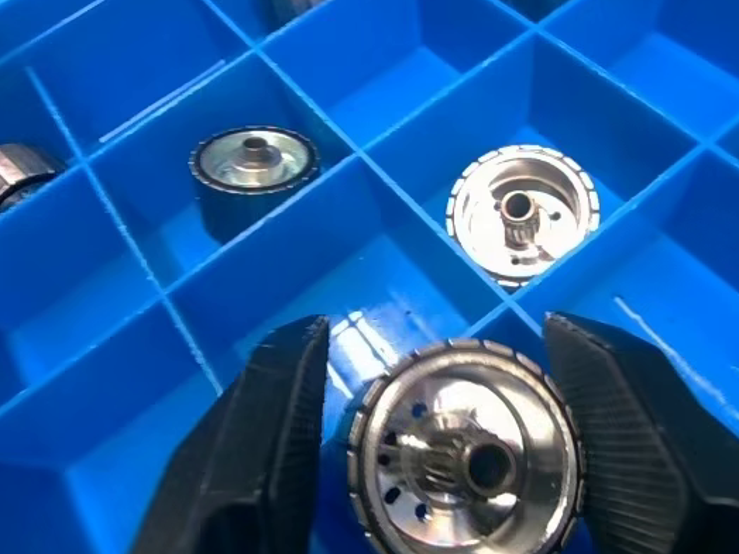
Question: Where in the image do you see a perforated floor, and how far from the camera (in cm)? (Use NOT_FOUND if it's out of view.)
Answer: NOT_FOUND

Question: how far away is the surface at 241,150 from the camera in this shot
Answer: ~15 centimetres

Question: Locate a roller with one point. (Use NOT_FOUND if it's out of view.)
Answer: 468,485

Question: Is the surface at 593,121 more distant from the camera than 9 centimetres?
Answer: yes

